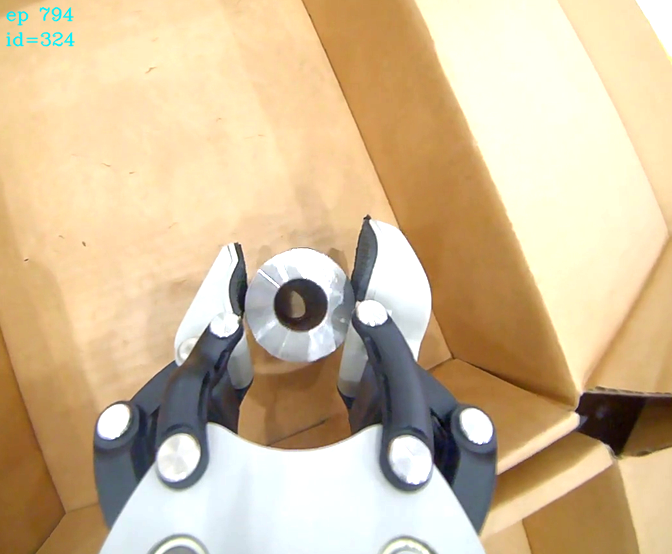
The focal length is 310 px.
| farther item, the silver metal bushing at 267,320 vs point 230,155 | point 230,155 |
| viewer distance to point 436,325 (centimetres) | 16.9 |
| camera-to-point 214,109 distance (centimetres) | 14.9 |
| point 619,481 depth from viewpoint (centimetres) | 11.1 |
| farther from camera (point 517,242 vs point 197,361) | point 517,242 |
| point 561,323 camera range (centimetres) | 10.6 |
